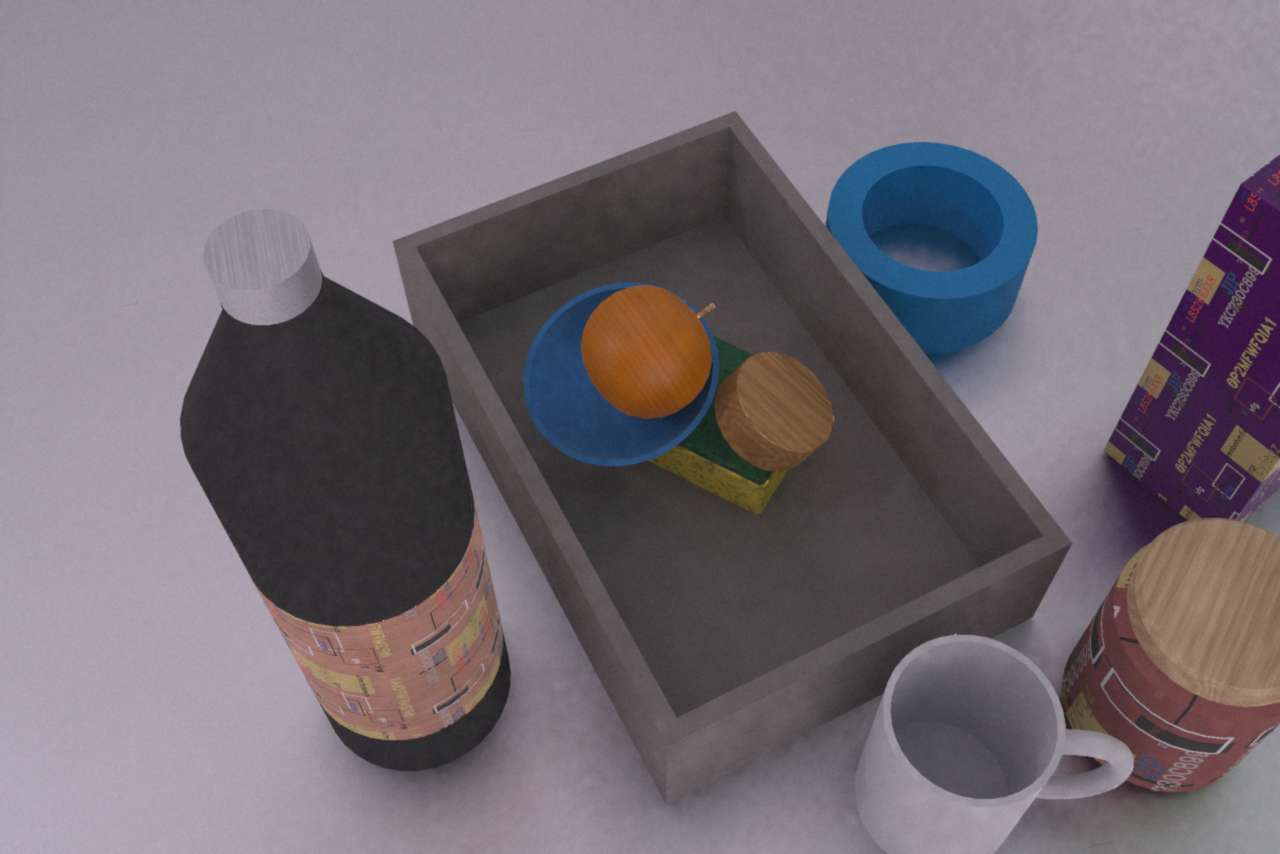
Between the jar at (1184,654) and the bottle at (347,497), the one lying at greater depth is the jar.
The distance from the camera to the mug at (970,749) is 62 centimeters.
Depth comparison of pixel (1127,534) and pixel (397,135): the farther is pixel (397,135).
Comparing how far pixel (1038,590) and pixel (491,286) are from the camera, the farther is pixel (491,286).
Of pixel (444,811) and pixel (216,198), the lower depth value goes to pixel (444,811).
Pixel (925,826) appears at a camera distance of 55 centimeters.
